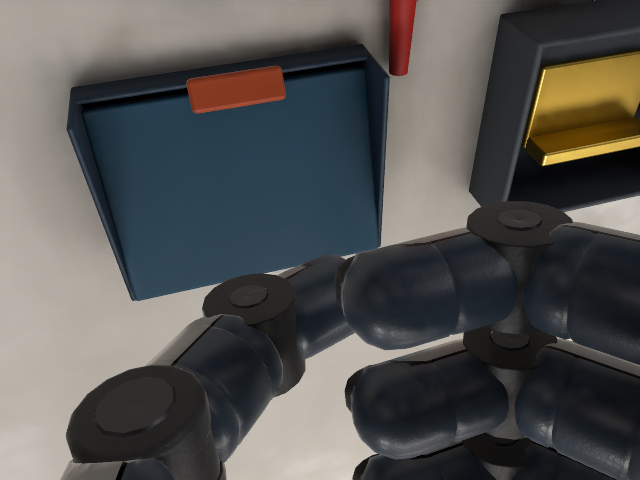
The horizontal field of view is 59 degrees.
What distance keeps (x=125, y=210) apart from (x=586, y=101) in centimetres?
28.0

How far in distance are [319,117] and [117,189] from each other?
107 mm

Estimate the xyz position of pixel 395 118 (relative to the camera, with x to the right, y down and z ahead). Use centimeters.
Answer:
(4.4, -7.1, 33.0)

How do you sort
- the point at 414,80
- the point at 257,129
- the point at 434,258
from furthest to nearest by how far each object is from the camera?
the point at 414,80, the point at 257,129, the point at 434,258

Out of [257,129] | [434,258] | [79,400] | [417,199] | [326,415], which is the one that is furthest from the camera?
[326,415]

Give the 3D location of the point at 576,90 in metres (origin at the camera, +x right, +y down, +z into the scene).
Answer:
(0.155, -0.090, 0.343)

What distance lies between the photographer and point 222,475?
97 millimetres

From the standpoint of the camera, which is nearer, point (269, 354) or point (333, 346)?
point (269, 354)

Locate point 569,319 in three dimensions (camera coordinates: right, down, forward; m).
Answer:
(0.036, 0.011, 0.081)

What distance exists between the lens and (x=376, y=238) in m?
0.33

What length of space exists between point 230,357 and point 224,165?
199 mm

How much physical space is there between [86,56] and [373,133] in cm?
14.4

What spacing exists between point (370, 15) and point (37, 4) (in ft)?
0.50

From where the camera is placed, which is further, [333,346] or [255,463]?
[255,463]

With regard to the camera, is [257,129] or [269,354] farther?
[257,129]

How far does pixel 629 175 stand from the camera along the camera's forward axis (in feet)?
1.26

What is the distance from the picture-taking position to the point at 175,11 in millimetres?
259

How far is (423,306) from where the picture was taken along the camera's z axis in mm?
81

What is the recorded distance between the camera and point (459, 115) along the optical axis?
0.34m

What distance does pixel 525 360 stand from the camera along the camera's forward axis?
0.310 ft

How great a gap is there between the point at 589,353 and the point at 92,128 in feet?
0.79

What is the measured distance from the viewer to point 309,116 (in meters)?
0.29

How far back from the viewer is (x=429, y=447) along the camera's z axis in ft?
0.31
